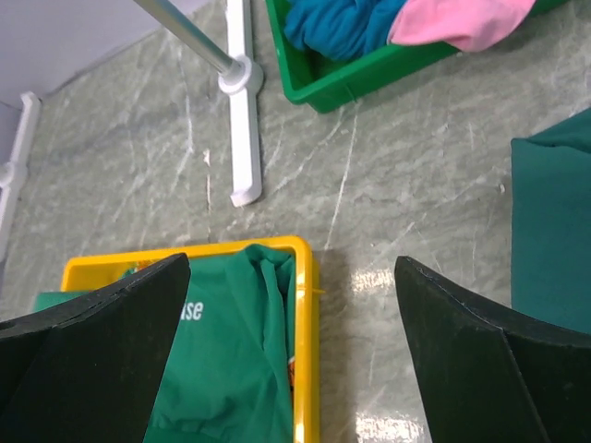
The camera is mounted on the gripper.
1. The spot at pixel x=155, y=273 or the tray located at x=302, y=268, farther from camera?
The more distant is the tray located at x=302, y=268.
2. depth from camera for the spot at pixel x=464, y=386
I need it in inches.
Around 3.4 inches.
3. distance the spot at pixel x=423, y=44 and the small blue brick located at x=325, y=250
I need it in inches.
This photo doesn't show any small blue brick.
